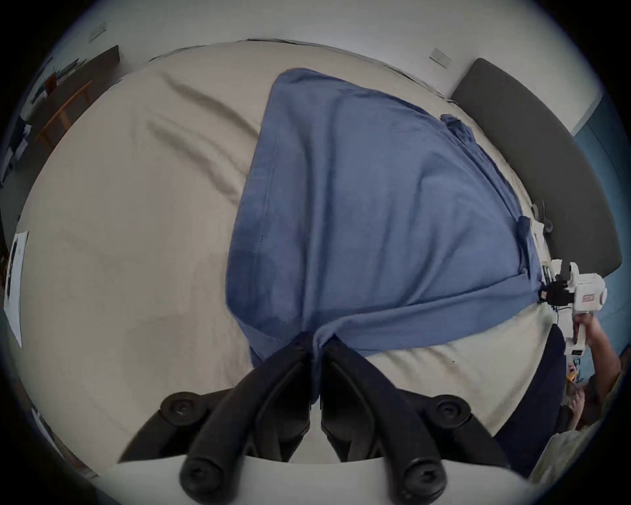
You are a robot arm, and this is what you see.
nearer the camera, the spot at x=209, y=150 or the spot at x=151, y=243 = spot at x=151, y=243
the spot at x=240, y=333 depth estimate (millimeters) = 111
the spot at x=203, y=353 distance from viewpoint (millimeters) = 101
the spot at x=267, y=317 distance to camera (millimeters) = 119
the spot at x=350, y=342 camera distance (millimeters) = 122
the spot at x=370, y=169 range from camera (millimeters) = 170
